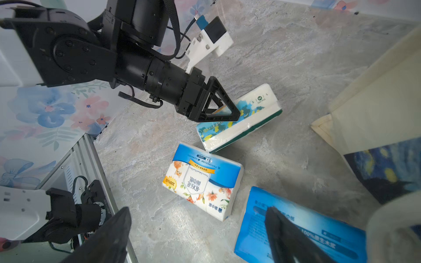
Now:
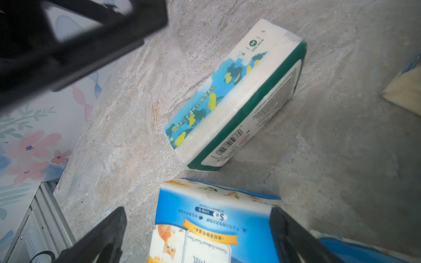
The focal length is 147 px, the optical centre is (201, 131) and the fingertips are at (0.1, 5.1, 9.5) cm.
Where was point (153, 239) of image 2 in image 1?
[170, 168]
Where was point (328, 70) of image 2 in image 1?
[289, 106]
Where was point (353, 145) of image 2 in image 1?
[290, 149]
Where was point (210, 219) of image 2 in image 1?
[203, 161]
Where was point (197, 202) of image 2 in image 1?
[198, 153]
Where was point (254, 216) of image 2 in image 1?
[226, 163]
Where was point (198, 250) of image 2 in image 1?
[193, 174]
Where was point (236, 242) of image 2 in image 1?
[213, 172]
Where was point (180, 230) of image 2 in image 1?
[186, 164]
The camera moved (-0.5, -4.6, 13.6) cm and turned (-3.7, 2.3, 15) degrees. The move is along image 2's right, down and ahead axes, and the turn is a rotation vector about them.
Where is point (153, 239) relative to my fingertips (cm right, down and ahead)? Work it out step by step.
Same point in image 1: (170, 168)
Lens distortion: small
Corrected for the turn = (170, 168) rotated by (3.7, -2.3, -15) degrees = (174, 166)
Disparity in y = 166 - 239 = -73 px
Pixels from centre = 166 - 131 = 35 px
Depth = (focal length · move down - pixels from centre · move ahead) / disparity = (147 · (-4.6) - 35 · 13.6) / (-73) = (-676.2 - 476) / (-73) = -1152.2 / (-73) = 15.8 cm
Right of the camera ≈ -5.1 cm
Down from the camera ≈ 10.8 cm
Offset = (right, down, depth) - fingertips = (-5.1, 10.8, 15.8) - (0.1, 5.1, 9.5) = (-5.2, 5.7, 6.3) cm
Between the fingers? no
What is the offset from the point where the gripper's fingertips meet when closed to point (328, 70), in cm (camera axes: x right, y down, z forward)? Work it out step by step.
Same point in image 1: (289, 106)
Lens distortion: small
Corrected for the turn = (289, 106) rotated by (3.7, -2.3, -15) degrees = (272, 76)
Disparity in x = 272 - 328 = -56 px
Pixels from centre = 272 - 201 = 71 px
Depth = (focal length · move right - pixels from centre · move ahead) / disparity = (147 · (-0.5) - 71 · 13.6) / (-56) = (-73.5 - 965.6) / (-56) = -1039.1 / (-56) = 18.6 cm
Right of the camera ≈ 16.2 cm
Down from the camera ≈ -7.2 cm
Offset = (right, down, depth) - fingertips = (16.2, -7.2, 18.6) - (0.1, 5.1, 9.5) = (16.1, -12.3, 9.1) cm
Between the fingers? no
